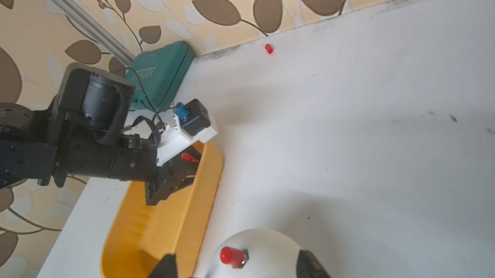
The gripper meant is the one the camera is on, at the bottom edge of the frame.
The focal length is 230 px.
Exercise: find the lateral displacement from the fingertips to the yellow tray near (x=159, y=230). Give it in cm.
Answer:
13.8 left
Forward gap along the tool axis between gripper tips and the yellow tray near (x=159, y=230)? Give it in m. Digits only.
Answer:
0.237
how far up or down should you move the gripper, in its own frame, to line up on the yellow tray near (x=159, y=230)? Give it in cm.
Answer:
23.8 down
